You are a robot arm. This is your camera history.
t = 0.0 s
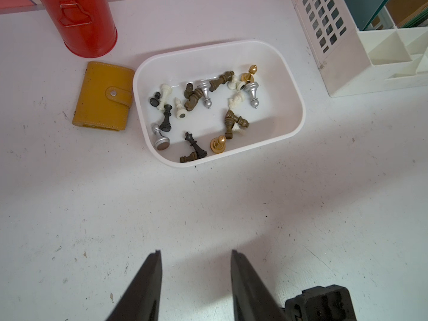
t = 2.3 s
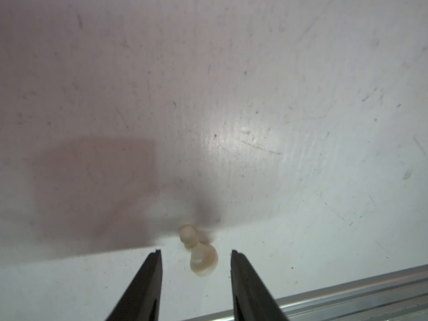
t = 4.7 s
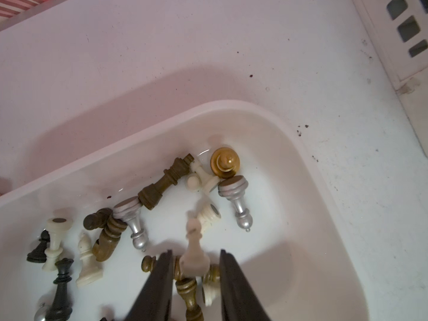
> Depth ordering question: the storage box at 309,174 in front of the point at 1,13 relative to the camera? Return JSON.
{"answer": true}
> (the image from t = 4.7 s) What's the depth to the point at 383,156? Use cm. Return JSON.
{"answer_cm": 19.0}
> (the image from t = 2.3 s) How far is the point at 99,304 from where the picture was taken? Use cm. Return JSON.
{"answer_cm": 11.4}
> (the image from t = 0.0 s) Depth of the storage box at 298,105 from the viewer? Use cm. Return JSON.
{"answer_cm": 32.7}
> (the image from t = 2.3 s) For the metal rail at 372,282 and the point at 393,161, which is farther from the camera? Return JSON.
{"answer": "metal rail at 372,282"}
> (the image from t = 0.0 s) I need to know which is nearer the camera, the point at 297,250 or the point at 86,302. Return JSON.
{"answer": "point at 86,302"}
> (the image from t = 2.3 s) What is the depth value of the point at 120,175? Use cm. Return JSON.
{"answer_cm": 8.1}
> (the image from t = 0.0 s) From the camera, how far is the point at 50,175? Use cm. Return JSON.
{"answer_cm": 27.0}
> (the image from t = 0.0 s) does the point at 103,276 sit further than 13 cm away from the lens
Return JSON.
{"answer": true}
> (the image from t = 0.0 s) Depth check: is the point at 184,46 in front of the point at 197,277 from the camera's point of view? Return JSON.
{"answer": false}
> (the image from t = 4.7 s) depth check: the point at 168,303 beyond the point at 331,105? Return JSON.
{"answer": false}
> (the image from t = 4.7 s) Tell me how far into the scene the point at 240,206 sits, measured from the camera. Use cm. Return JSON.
{"answer_cm": 17.0}
